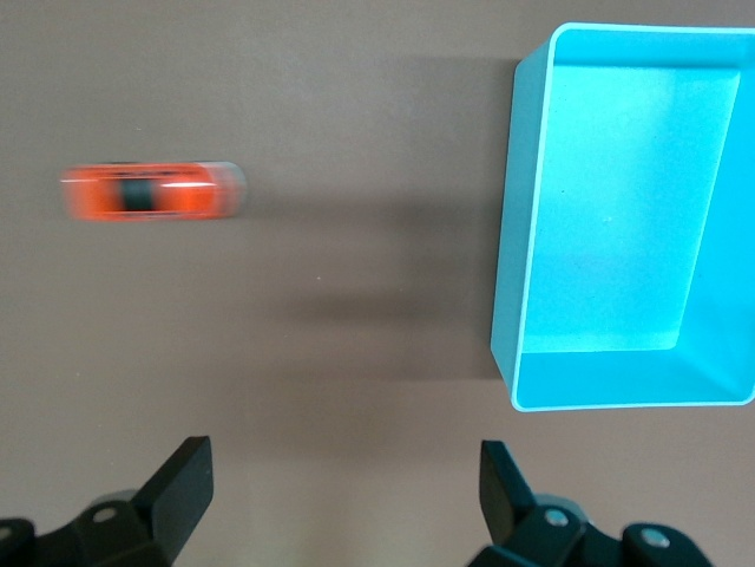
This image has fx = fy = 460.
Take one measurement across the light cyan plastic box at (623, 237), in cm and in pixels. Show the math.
Physical size ~ 32.3 cm
Edges: (623, 25), (623, 405)
Size in pixels = 405 - 25 = 380 px
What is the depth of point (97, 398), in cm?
49.6
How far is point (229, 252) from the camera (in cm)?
45.8
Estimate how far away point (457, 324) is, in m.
0.50
